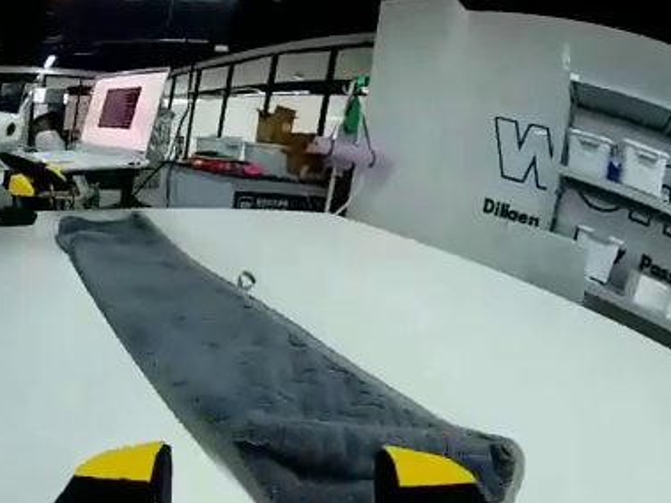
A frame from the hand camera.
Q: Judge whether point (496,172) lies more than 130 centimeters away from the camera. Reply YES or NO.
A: YES
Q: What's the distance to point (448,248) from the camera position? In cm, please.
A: 277.4 centimeters
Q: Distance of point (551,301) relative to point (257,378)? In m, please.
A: 0.845 meters
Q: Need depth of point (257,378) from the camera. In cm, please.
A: 27.8 centimeters
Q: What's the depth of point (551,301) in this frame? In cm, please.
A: 84.7 centimeters
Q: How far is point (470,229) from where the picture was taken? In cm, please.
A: 266.7 centimeters
